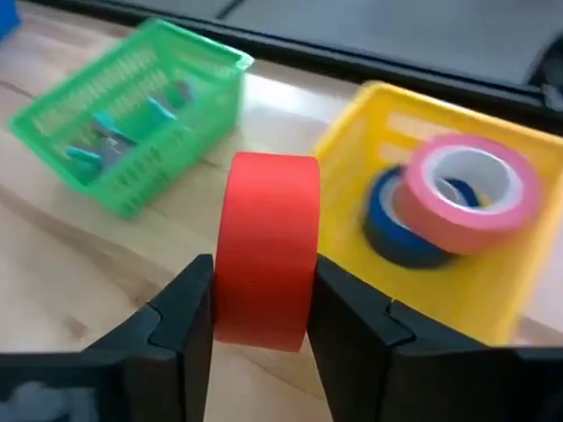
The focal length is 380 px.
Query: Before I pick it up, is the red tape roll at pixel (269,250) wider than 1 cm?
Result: yep
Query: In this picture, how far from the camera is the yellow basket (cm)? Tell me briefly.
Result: It's roughly 16.9 cm from the lens.
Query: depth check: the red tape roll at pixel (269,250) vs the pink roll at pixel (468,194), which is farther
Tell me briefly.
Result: The pink roll lies farther out.
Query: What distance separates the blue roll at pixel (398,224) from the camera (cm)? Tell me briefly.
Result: Roughly 20.7 cm from the viewpoint.
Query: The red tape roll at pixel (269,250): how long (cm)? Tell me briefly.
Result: around 5.4 cm
